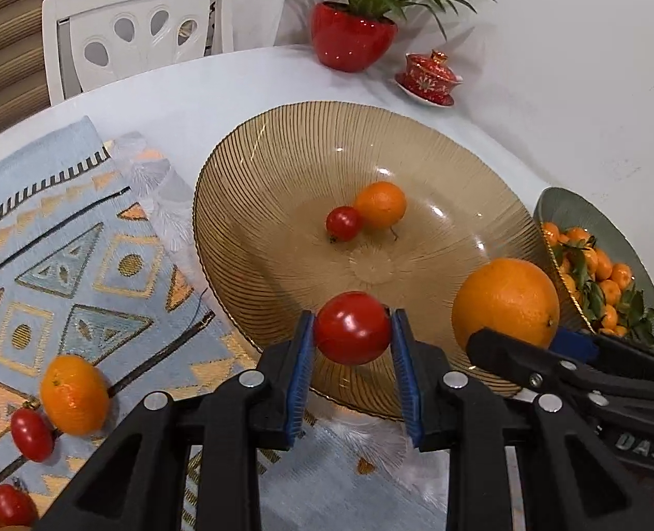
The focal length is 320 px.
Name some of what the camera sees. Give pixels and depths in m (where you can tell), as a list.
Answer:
- cherry tomato (353, 335): 0.109 m
- mat (67, 272)
- amber bowl (258, 158): 0.224 m

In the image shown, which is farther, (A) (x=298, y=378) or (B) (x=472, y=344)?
(B) (x=472, y=344)

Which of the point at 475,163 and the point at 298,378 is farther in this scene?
the point at 475,163

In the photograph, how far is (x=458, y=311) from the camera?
0.147 meters

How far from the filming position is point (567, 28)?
29.8 centimetres

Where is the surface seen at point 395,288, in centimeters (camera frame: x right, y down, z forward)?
(5.4, 1.9, 25.0)

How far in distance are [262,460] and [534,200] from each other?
49.8 centimetres

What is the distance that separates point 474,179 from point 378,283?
0.470 feet

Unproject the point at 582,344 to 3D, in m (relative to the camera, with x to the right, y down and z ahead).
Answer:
(0.141, 0.048, 0.133)

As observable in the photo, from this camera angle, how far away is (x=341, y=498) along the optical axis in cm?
14.2

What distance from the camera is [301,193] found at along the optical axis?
25.9 cm

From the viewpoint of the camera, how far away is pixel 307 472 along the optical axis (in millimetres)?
148

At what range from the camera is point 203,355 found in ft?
0.566

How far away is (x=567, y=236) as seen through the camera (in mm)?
318

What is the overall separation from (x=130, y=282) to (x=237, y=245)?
0.078 metres

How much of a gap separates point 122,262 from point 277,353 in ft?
0.507

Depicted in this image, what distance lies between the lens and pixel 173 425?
67 millimetres

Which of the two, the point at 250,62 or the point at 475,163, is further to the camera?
the point at 250,62
